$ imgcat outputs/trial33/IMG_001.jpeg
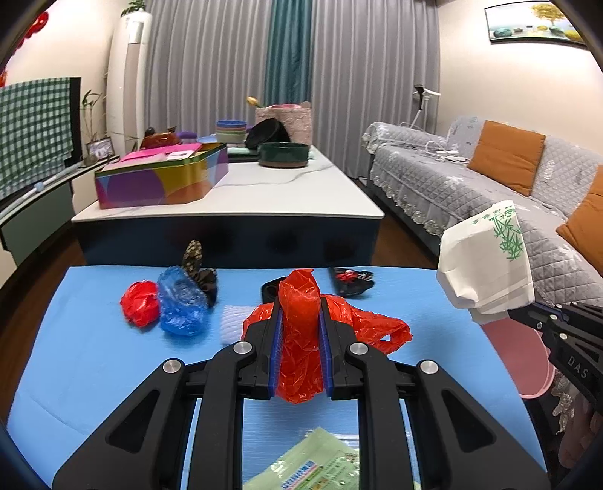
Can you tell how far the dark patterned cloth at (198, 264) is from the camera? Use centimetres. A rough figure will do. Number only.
30

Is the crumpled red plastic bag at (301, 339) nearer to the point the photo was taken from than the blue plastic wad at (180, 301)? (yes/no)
yes

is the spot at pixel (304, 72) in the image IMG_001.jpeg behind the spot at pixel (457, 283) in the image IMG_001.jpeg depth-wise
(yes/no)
yes

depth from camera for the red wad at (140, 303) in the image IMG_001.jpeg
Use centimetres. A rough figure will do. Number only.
24

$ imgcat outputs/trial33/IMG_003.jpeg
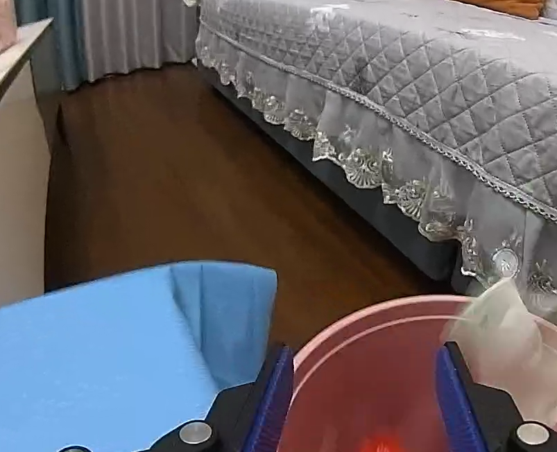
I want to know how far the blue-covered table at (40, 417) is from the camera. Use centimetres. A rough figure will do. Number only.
19

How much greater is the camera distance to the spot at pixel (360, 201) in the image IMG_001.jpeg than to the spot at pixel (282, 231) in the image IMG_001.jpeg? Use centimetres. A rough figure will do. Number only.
5

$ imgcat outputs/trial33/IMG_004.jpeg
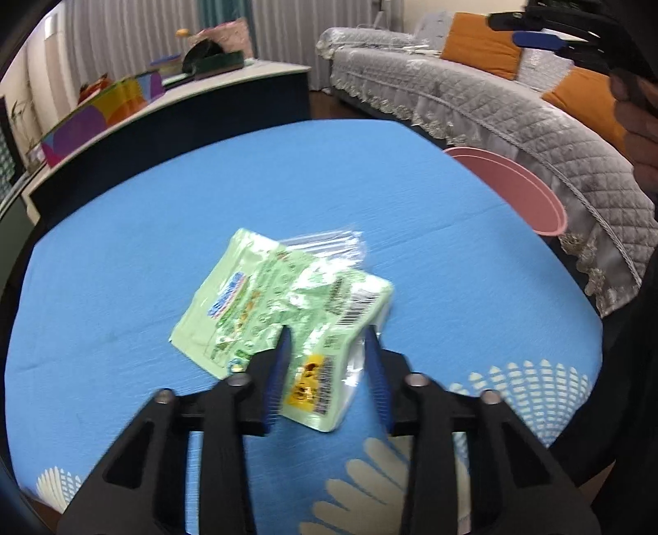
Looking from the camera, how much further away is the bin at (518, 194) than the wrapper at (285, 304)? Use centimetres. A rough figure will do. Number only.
24

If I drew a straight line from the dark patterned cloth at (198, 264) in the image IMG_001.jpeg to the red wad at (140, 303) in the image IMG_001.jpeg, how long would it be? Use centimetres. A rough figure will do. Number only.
10

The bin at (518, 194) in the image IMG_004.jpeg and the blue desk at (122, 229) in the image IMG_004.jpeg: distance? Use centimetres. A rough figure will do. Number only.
65

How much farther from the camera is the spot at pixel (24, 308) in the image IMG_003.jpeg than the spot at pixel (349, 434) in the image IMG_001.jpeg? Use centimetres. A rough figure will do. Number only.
9

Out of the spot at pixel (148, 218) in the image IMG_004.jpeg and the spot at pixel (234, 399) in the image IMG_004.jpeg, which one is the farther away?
spot at pixel (148, 218) in the image IMG_004.jpeg

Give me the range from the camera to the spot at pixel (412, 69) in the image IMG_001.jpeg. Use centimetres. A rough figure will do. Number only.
160

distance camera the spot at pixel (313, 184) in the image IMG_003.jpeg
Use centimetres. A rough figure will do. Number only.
98

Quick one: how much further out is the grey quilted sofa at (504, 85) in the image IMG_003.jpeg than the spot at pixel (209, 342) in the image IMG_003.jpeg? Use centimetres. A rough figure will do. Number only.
10

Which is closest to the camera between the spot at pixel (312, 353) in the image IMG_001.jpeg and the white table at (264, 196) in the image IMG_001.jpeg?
spot at pixel (312, 353) in the image IMG_001.jpeg

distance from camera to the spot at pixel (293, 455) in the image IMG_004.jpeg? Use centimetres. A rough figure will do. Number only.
10

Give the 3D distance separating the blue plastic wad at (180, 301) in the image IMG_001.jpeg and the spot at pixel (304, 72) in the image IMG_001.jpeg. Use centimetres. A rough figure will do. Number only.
208

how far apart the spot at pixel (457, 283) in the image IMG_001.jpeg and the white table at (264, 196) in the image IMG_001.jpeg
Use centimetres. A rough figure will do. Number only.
31

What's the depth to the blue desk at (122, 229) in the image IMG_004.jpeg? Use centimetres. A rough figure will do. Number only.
22

